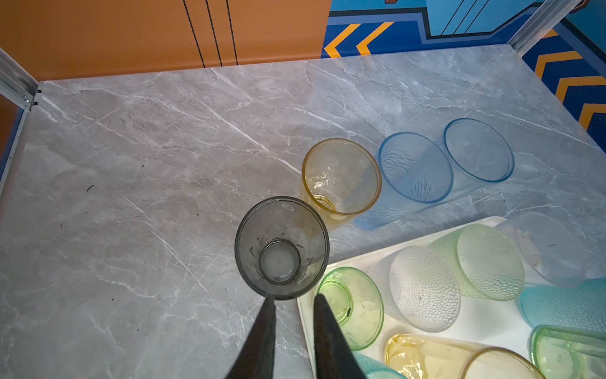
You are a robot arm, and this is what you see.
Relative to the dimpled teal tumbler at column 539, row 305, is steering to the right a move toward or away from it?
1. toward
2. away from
1
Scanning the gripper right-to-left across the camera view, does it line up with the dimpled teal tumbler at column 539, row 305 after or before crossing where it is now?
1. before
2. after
1
